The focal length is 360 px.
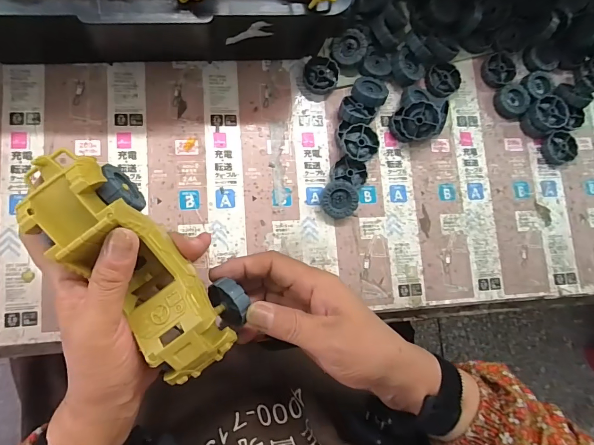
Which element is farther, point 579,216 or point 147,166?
point 579,216

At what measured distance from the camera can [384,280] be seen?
1.296ft

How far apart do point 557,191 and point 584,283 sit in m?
0.11

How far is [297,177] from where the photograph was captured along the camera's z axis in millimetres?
390

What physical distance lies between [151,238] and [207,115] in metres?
0.19

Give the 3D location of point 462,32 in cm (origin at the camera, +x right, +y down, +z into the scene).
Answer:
(18.7, -21.8, 42.9)

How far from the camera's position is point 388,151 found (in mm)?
416

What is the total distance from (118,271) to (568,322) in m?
1.33

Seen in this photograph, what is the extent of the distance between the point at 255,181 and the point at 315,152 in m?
0.07

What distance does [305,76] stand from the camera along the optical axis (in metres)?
0.40

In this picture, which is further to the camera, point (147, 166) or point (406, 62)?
point (406, 62)

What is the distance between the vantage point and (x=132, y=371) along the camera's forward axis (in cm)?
23.0

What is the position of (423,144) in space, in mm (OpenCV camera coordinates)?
(143, -90, 425)

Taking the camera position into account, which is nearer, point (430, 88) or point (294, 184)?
point (294, 184)

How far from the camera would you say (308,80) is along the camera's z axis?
397 millimetres

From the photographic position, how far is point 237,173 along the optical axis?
1.230 ft

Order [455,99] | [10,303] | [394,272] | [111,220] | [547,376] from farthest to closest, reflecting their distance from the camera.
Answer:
1. [547,376]
2. [455,99]
3. [394,272]
4. [10,303]
5. [111,220]

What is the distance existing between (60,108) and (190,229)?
6.93 inches

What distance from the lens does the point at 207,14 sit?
283 mm

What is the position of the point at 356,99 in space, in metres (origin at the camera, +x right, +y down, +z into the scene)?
(0.064, -0.134, 0.399)

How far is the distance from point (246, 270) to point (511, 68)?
403mm

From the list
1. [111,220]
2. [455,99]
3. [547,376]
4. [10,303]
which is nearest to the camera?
[111,220]

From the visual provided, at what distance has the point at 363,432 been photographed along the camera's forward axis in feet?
0.97
